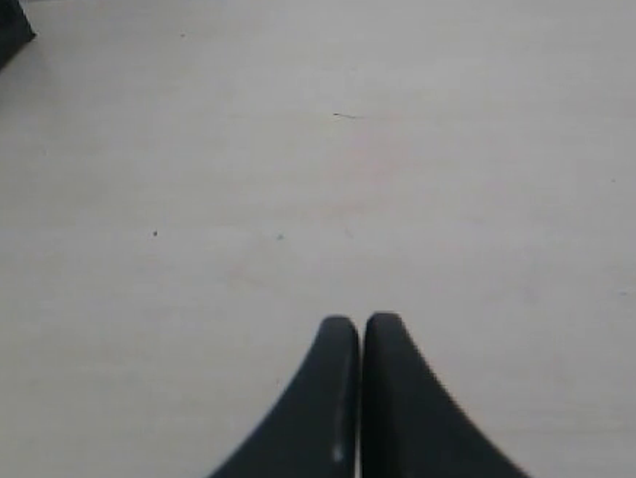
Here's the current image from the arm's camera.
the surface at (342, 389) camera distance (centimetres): 9.2
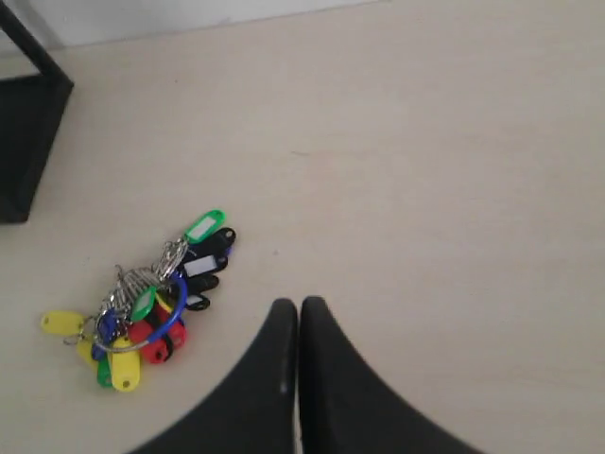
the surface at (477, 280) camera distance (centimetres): 39.2
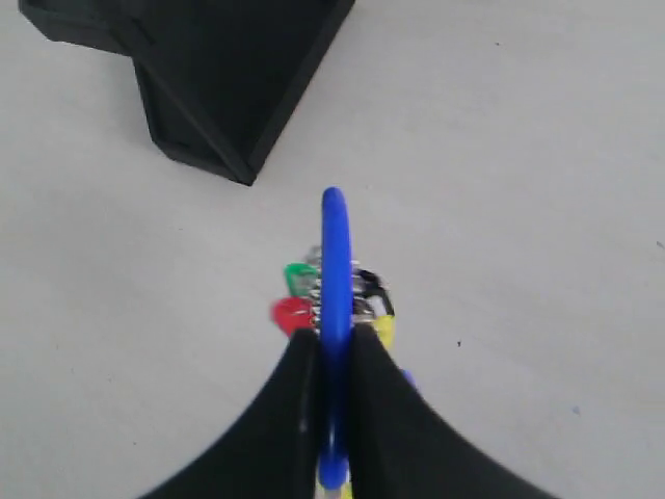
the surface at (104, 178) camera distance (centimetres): 50.5
